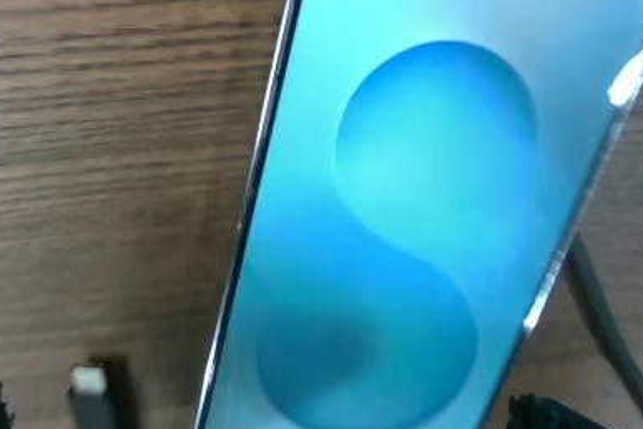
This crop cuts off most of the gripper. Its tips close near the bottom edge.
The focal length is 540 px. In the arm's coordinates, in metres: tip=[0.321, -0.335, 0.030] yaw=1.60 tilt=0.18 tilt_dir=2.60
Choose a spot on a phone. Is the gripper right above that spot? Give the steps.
Phone: at (471, 39)
Going straight down, the gripper lands at: (254, 347)
Gap right in the picture ≈ 0.039 m
Gap up in the picture ≈ 0.065 m
Picture right, in the arm's axes = (cos(yaw), sin(yaw)) = (cos(1.60), sin(1.60)) = (-0.029, 1.000)
Picture up, in the arm's axes = (-sin(yaw), cos(yaw)) = (-1.000, -0.029)
Move = gap right × picture right + gap up × picture up = 0.039 × (-0.029, 1.000) + 0.065 × (-1.000, -0.029) = (-0.066, 0.037) m
Goal = tip + move = (0.321, -0.335) + (-0.066, 0.037) = (0.255, -0.298) m
Length of the move = √((-0.066)² + 0.037²) = 0.076 m
Lined up (within 0.02 m)? 0.076 ≥ 0.02, so no
